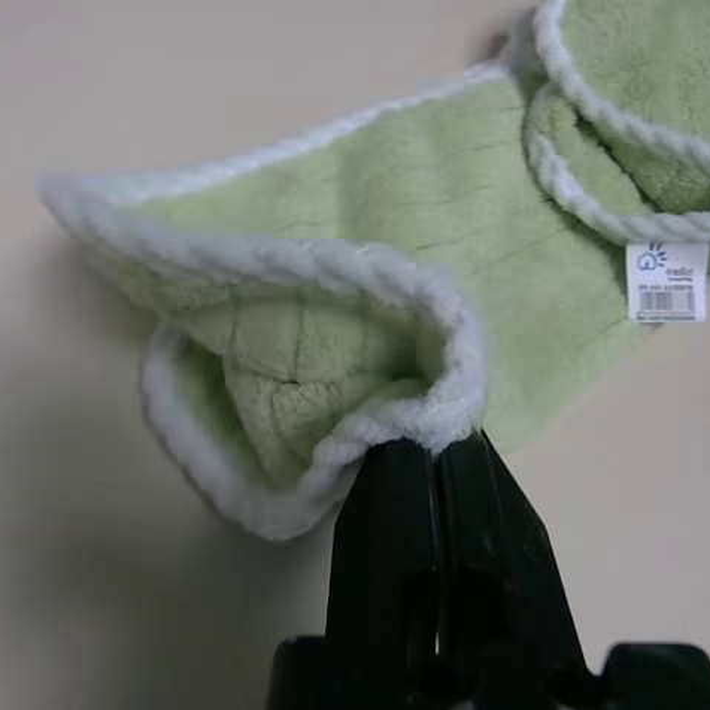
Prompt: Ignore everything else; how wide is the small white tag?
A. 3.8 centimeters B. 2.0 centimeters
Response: B

